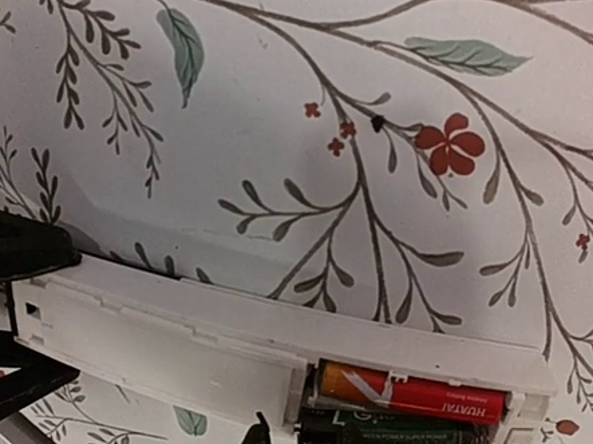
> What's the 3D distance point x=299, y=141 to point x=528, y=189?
Roughly 57 mm.
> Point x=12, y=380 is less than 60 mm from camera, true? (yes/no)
No.
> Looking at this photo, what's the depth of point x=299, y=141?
Roughly 110 mm.
